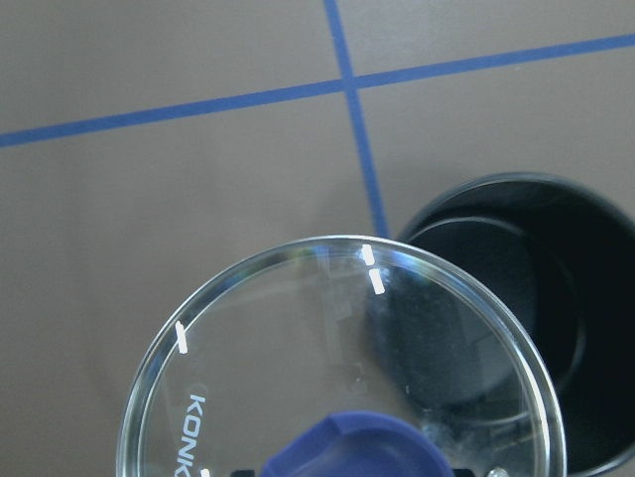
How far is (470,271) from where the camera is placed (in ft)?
1.11

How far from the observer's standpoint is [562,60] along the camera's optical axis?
0.37 metres

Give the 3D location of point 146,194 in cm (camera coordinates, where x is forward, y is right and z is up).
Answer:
(34.3, -12.7, 3.4)

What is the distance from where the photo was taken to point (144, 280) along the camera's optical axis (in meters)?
0.34

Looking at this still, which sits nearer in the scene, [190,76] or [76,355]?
[76,355]

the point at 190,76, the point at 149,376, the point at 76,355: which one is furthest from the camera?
the point at 190,76

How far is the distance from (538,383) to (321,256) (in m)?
0.11

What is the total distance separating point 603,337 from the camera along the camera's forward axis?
0.33 metres

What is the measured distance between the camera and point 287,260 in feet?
0.73

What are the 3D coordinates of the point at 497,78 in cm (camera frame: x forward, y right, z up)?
(36.3, 14.2, 12.8)

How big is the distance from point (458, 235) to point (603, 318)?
0.12m

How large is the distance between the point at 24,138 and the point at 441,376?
0.34 metres

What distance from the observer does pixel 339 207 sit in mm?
347

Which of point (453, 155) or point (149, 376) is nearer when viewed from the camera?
point (149, 376)

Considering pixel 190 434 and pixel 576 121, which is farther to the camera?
pixel 576 121

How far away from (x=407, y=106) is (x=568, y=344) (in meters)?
0.21

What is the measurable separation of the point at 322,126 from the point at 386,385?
0.20m

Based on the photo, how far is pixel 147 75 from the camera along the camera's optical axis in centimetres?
35.2

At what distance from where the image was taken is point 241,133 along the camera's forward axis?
35.0cm

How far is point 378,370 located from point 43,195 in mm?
272

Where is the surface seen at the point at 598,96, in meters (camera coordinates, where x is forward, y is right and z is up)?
(0.365, 0.224, 0.114)

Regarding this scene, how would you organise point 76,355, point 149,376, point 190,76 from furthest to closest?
point 190,76, point 76,355, point 149,376

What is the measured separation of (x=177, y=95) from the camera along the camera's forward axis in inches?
13.82
